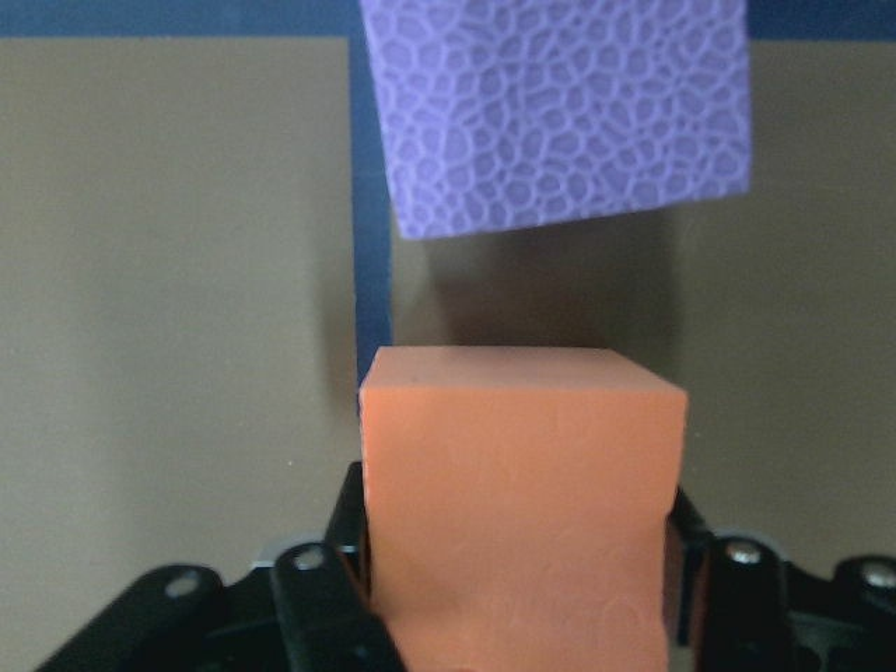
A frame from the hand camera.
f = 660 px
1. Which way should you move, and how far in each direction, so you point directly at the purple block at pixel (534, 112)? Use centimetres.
right: 0.1, then up: 8.3
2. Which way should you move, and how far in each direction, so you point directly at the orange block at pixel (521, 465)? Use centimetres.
right: 0.1, then up: 2.0
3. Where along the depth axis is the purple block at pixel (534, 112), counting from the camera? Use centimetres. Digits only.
10.3
